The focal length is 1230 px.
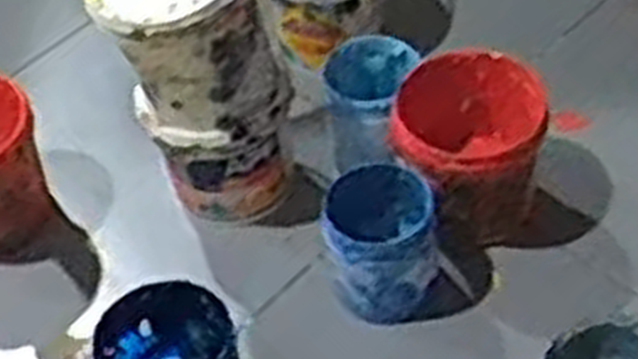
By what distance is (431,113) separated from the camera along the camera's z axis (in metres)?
1.100

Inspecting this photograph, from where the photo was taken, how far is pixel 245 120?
101.7cm

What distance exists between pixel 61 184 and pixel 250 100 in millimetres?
246

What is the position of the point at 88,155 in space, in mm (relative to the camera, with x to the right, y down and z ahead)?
(-212, -23, 1175)

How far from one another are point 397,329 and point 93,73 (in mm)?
441

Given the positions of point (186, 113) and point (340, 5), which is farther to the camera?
point (340, 5)

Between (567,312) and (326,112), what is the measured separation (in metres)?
0.278

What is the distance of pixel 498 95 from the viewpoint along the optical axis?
1066mm

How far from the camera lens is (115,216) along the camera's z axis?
1.125 meters

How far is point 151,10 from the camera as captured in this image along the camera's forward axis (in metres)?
0.938

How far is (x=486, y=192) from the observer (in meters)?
1.057

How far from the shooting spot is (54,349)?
1.062 m

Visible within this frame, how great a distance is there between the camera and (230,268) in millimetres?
1063

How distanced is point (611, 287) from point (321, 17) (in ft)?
1.212

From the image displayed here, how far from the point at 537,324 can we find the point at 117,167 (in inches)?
16.20

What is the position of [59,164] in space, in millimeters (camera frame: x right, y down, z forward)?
(-239, -15, 1179)

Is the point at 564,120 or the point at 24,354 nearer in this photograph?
the point at 24,354

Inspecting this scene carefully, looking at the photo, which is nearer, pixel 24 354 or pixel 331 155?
pixel 24 354

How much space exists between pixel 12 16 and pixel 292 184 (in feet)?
1.346

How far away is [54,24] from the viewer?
129.9cm

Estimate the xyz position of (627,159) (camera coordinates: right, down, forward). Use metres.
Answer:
(0.286, -0.019, 1.127)
